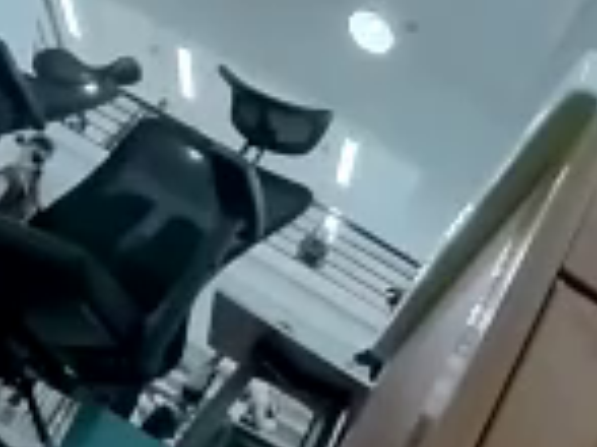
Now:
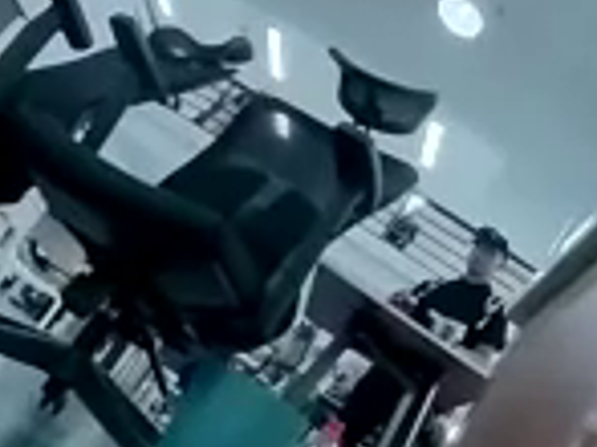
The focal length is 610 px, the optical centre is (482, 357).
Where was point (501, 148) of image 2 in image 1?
[414, 163]
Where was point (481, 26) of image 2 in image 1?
[392, 42]
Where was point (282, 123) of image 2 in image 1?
[177, 145]
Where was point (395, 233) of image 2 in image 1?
[309, 252]
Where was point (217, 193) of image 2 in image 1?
[98, 222]
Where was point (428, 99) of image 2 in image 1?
[321, 117]
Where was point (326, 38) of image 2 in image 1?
[220, 57]
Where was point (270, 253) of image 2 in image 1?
[152, 286]
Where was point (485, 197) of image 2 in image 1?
[402, 212]
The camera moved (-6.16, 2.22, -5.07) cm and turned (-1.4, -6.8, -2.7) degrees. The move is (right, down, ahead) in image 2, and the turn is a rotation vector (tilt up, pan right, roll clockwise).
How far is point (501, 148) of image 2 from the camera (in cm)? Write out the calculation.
Match in image 1: (414, 163)
Lens distortion: too large to triangulate
Depth ≈ 810.7 cm
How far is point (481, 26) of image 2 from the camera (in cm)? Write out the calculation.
Match in image 1: (392, 42)
Lens distortion: too large to triangulate
Depth ≈ 671.1 cm
